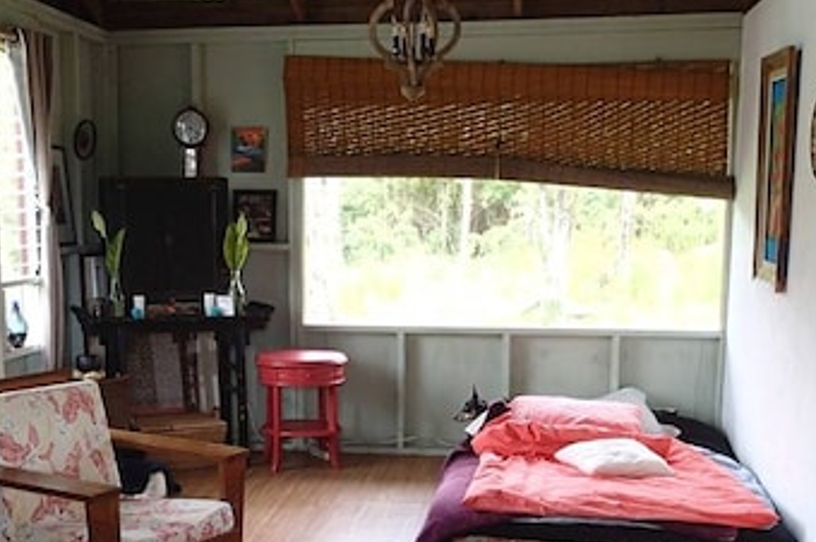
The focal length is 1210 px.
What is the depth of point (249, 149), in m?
7.160
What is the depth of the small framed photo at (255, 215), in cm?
719.5
